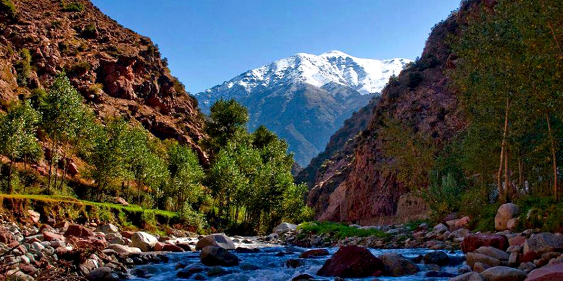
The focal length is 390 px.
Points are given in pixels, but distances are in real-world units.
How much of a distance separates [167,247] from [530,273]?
20.0 m

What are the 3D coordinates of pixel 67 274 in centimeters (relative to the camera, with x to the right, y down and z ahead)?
(-614, 384, 1107)

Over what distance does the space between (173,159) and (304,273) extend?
3912 centimetres

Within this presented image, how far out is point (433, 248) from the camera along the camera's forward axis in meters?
21.2

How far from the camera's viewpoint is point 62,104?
36750mm

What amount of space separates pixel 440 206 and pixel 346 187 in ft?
148

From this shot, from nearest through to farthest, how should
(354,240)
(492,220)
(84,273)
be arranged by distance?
(84,273)
(492,220)
(354,240)

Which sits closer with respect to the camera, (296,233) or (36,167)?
(296,233)

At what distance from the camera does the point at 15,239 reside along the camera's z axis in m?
15.8

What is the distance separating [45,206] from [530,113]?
31616 millimetres

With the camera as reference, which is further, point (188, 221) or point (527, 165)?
point (188, 221)

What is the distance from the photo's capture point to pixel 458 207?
30.9 meters

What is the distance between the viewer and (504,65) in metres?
22.9

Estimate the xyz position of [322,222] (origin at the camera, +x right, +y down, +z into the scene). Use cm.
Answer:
(546, 1090, 5144)

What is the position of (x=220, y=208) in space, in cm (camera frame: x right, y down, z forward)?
(-780, 870, 4906)

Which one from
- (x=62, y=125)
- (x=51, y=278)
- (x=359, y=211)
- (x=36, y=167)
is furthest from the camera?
(x=359, y=211)

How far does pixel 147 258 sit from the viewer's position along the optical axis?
1844 centimetres

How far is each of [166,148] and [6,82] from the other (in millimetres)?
25193

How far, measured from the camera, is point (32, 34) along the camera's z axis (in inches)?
2906

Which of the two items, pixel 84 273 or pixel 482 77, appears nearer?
pixel 84 273

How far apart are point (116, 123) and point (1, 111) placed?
13.8 metres

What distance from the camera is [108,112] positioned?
72.4m

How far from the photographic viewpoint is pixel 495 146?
27.7 metres
